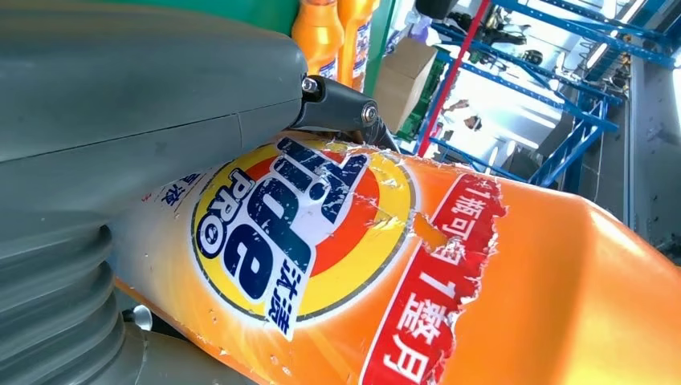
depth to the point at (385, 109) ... 1.070 m
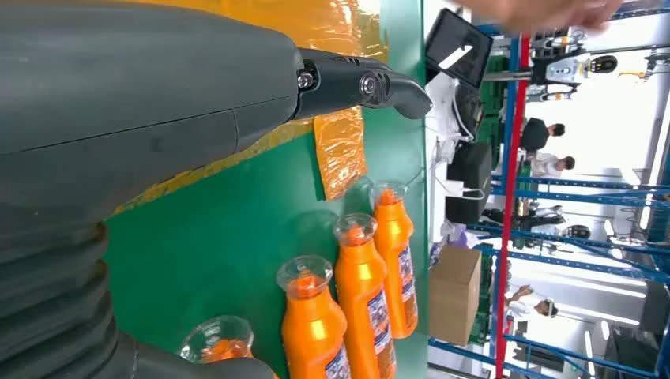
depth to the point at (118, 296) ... 0.241 m
